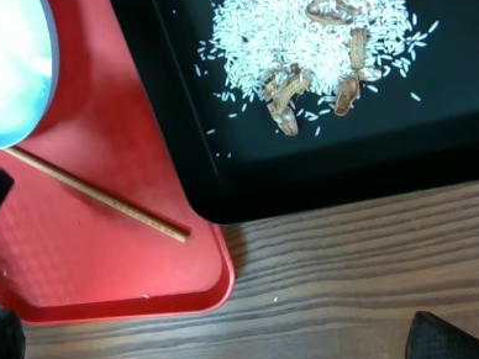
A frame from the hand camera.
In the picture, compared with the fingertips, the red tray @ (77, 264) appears higher.
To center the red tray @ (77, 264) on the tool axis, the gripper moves 14 cm left and 17 cm down.
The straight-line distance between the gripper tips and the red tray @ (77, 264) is 34 cm.
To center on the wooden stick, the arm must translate left.
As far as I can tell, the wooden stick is 36 cm from the camera.
